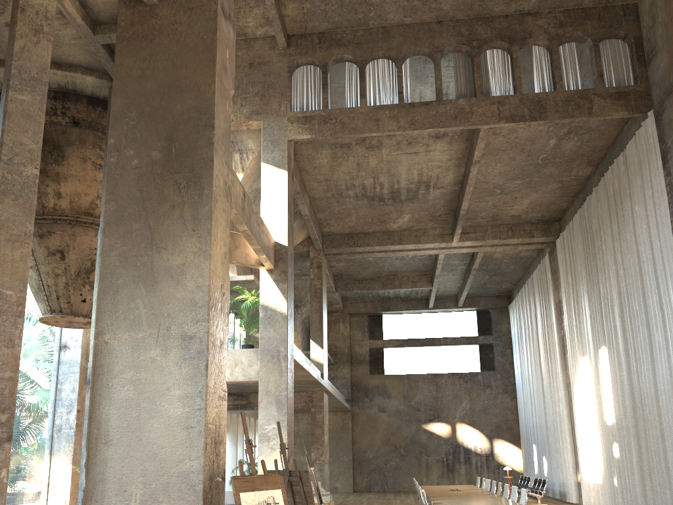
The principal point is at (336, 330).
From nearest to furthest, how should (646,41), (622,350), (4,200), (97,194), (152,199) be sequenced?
(4,200)
(152,199)
(97,194)
(646,41)
(622,350)

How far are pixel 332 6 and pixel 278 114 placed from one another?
2.63 meters

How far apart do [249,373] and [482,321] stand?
18.6 metres

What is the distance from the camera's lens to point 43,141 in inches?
297

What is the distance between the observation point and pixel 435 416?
91.8 feet

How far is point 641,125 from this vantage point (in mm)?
12744

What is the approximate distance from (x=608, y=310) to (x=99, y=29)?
13216mm

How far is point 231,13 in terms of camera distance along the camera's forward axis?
6442 millimetres

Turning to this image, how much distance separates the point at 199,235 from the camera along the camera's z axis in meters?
5.43

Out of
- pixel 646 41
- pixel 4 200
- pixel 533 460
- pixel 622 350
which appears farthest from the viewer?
pixel 533 460

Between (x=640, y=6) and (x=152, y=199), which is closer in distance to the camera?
(x=152, y=199)

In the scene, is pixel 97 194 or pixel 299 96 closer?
pixel 97 194

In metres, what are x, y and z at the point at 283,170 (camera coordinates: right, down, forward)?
(-1.20, -3.62, 13.06)

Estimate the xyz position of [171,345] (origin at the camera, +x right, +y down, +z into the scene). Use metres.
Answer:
(-1.50, 0.13, 5.23)

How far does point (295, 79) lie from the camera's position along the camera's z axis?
1392cm

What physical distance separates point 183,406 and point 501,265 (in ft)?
68.7

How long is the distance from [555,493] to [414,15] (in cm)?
1642

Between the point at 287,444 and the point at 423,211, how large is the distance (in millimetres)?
9967

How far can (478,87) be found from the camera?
13.0 metres

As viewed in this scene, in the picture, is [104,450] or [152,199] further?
[152,199]

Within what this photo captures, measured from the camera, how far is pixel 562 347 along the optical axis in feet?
65.0

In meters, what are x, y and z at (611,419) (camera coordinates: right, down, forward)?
(7.13, 2.30, 14.98)

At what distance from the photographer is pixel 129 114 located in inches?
228
